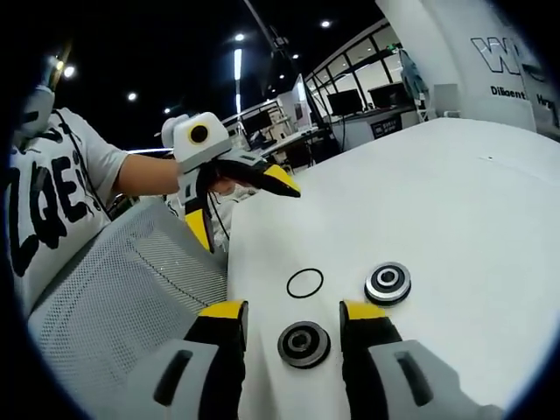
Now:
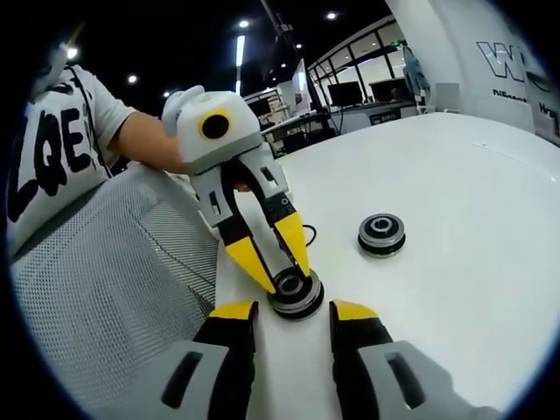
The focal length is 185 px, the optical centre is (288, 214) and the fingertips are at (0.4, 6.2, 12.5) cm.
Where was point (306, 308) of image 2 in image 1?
[315, 361]
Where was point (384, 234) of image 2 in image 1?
[390, 287]
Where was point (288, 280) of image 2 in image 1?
[296, 336]
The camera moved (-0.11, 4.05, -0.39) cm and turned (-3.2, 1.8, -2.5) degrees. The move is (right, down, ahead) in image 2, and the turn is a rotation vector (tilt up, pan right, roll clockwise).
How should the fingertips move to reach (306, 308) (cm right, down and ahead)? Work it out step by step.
In image 1: (315, 361)
Lens distortion: too large to triangulate
Estimated depth ≈ 11.5 cm
Right of the camera ≈ 1.2 cm
Down from the camera ≈ 6.5 cm
Offset = (right, down, depth) − fingertips = (1.2, 6.5, 11.5) − (0.4, 6.2, 12.5) = (0.8, 0.3, -1.0) cm
Between the fingers? yes
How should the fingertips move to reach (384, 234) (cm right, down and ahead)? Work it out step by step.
In image 1: (390, 287)
Lens distortion: too large to triangulate
Estimated depth ≈ 13.8 cm
Right of the camera ≈ 7.9 cm
Down from the camera ≈ 1.6 cm
Offset = (right, down, depth) − fingertips = (7.9, 1.6, 13.8) − (0.4, 6.2, 12.5) = (7.5, -4.6, 1.3) cm
Between the fingers? no
